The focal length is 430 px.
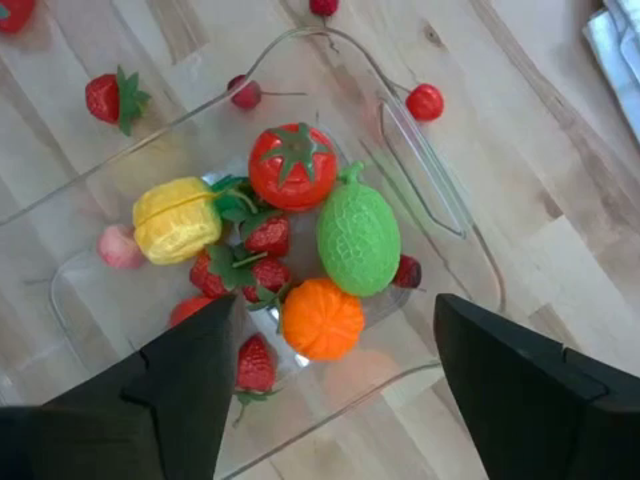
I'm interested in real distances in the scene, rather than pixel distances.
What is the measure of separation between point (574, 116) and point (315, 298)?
0.223 metres

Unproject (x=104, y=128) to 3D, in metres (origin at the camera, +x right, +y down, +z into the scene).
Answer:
(-0.151, -0.078, 0.297)

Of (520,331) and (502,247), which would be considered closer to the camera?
(520,331)

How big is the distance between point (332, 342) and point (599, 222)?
0.674 feet

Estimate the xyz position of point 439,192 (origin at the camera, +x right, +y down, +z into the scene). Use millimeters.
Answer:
(82, -33, 303)

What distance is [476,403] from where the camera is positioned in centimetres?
8.8

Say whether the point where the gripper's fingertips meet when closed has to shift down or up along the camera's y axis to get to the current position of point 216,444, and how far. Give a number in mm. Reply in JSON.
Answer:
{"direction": "down", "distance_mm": 22}

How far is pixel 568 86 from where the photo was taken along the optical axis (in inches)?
12.13

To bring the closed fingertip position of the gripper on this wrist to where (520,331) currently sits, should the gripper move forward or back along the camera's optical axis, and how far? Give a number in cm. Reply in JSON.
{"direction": "back", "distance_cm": 2.5}

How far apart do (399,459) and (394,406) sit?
3.7cm

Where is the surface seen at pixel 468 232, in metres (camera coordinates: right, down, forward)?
(0.102, -0.005, 0.303)

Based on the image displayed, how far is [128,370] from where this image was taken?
0.065 meters

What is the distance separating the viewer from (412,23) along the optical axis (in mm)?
306

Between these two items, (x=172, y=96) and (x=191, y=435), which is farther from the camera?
(x=172, y=96)

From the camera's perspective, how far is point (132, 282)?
0.295 metres

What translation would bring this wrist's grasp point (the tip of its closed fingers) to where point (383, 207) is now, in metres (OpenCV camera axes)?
(0.031, -0.038, 0.156)

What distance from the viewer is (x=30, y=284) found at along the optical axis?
0.293m

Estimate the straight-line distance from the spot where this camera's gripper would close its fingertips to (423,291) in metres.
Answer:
0.203

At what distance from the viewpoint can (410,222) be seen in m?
0.302

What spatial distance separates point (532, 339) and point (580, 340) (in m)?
0.268

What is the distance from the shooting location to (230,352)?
0.300 feet

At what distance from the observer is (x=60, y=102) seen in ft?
0.976

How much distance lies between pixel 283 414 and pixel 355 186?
162 mm

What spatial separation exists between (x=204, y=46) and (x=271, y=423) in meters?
0.266
